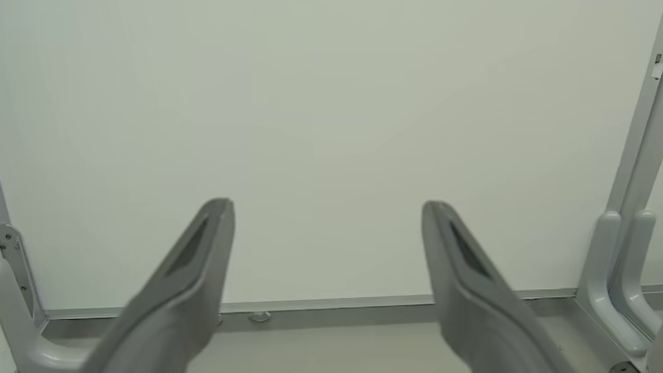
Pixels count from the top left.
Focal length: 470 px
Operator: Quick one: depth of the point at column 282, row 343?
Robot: Maybe 81.4 centimeters.
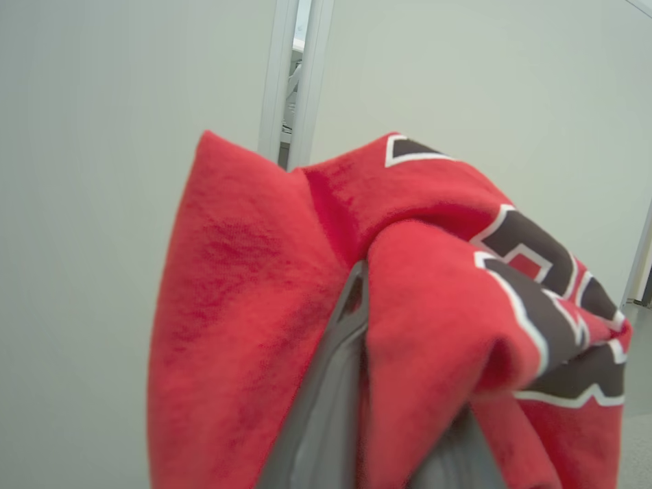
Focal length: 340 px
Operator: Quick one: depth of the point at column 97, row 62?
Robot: Maybe 49.7 centimeters.
